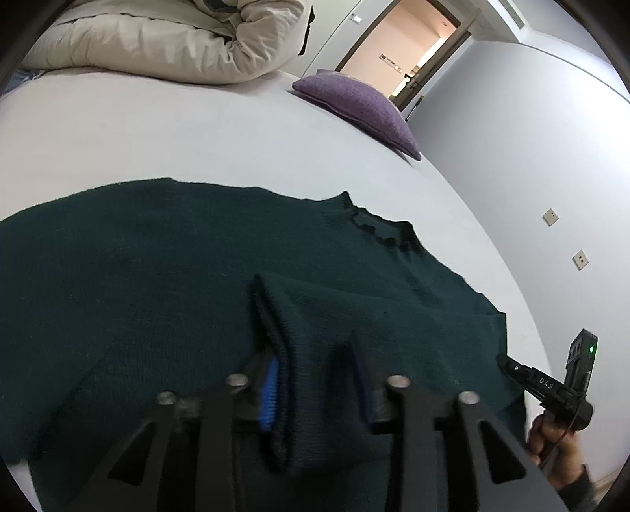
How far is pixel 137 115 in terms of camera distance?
173 mm

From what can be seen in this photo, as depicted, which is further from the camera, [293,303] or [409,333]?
[409,333]

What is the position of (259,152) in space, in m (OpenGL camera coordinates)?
(-0.062, 0.131, -0.240)

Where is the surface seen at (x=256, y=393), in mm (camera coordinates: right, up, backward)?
(-20, -41, -72)

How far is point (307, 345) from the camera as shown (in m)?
0.117

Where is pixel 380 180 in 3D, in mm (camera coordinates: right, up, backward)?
(113, 156, -389)

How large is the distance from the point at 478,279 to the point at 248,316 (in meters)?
0.428

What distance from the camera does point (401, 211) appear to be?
0.347 metres

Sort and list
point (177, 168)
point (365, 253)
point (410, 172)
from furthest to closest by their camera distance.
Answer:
1. point (410, 172)
2. point (365, 253)
3. point (177, 168)

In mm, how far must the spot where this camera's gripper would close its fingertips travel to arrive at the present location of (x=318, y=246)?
74

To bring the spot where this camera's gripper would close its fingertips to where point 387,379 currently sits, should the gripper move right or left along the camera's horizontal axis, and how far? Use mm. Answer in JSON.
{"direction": "right", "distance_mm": 26}

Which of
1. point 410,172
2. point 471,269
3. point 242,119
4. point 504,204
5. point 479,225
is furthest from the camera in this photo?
point 504,204

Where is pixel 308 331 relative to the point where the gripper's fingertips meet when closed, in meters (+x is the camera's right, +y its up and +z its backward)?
(-0.003, 0.003, 0.005)

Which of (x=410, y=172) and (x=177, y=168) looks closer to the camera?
(x=177, y=168)

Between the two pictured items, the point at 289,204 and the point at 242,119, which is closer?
the point at 289,204

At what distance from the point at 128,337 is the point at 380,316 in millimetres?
153

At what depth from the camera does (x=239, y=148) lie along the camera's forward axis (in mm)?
225

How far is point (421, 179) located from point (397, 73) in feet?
9.525

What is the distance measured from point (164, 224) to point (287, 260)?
81mm

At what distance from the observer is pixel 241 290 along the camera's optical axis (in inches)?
4.87

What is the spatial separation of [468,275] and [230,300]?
386 mm

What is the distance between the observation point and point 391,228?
10.44 inches

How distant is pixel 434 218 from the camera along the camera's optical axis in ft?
1.405

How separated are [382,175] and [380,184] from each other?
0.056 meters

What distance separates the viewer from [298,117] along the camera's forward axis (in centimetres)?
39.5

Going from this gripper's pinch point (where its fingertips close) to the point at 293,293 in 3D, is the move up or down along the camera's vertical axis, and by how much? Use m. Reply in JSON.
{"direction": "up", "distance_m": 0.022}

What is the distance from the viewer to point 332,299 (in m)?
0.149
